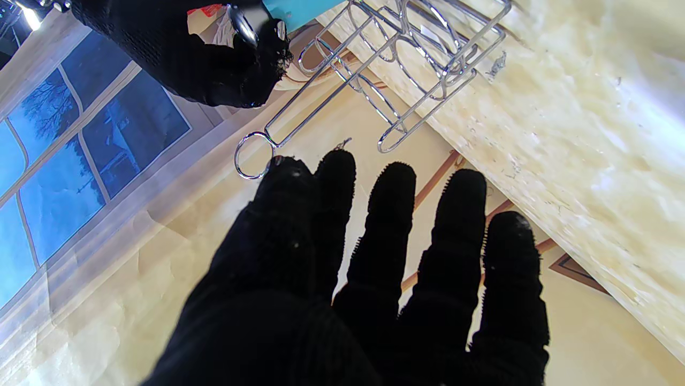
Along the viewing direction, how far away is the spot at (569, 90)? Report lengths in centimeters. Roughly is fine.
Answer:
Close to 16 cm.
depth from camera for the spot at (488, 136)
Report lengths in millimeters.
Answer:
Roughly 293 mm from the viewpoint.
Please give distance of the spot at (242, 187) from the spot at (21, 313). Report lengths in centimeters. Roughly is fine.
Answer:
They're about 53 cm apart.
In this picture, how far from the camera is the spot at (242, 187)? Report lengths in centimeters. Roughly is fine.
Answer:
About 51 cm.
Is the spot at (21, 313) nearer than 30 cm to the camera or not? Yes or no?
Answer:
no
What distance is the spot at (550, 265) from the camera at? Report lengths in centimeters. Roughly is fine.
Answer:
Its depth is about 37 cm.
